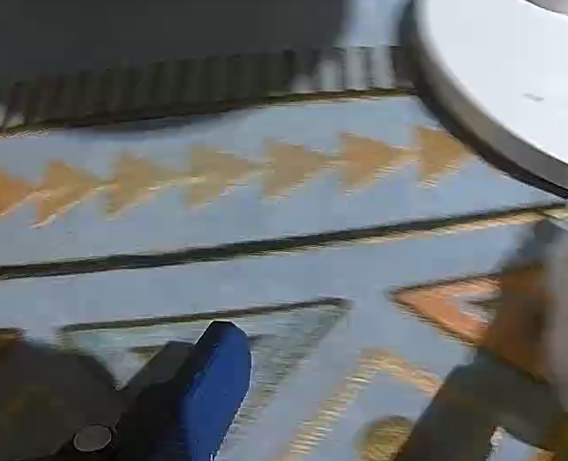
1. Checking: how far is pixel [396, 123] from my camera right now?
Approximately 0.189 m.
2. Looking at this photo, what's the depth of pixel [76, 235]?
Approximately 0.168 m.
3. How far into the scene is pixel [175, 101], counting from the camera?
Approximately 0.196 m.
